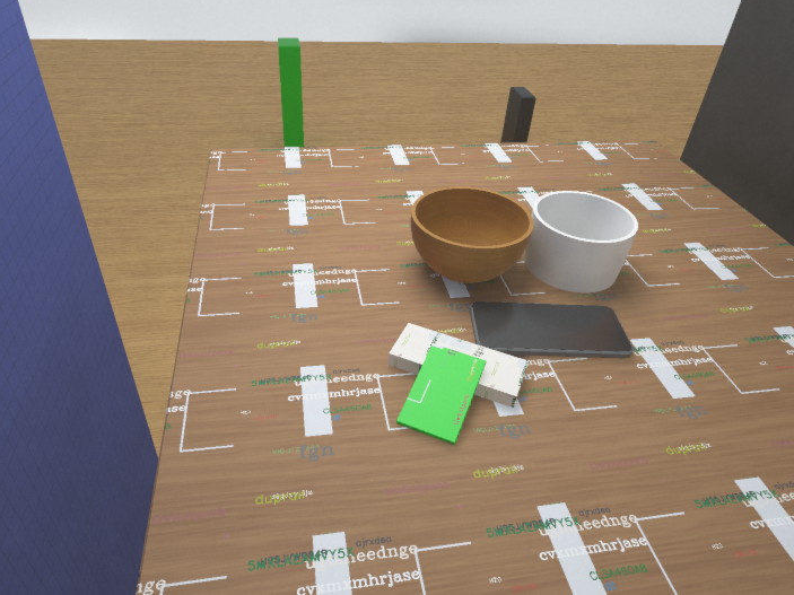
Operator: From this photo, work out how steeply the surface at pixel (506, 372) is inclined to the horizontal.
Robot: around 0°
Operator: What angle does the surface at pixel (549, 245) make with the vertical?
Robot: around 2°
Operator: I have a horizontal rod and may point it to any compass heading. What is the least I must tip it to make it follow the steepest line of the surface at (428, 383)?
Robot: around 14°
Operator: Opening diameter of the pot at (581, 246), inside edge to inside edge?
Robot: around 10.3 centimeters
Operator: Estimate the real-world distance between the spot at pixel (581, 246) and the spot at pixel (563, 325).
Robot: around 8.6 centimeters
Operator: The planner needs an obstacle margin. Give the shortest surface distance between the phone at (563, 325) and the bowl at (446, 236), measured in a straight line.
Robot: around 2.4 centimeters
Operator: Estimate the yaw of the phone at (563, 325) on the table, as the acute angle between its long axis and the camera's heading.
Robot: around 86°
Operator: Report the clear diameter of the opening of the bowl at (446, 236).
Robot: around 12.2 centimeters
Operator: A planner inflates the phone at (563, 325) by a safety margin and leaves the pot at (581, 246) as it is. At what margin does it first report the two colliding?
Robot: around 2.9 centimeters
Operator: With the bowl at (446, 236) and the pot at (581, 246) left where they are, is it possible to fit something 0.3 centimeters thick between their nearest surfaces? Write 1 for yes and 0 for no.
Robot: 1
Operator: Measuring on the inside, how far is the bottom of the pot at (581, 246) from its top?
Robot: around 6.5 centimeters
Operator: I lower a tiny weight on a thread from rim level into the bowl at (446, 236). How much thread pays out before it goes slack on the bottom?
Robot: around 6.4 centimeters
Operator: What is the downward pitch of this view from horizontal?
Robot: around 38°
